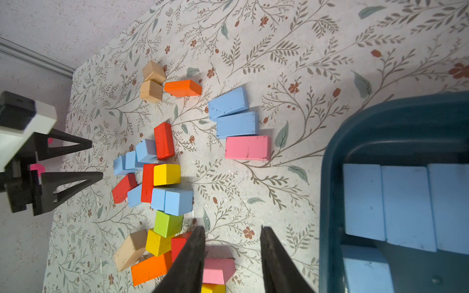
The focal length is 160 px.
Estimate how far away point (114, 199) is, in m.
0.340
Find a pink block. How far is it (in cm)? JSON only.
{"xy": [245, 148], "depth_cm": 21.5}
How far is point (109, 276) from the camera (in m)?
0.334
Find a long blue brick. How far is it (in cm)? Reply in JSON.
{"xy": [230, 103], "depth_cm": 23.6}
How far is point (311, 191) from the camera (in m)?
0.184
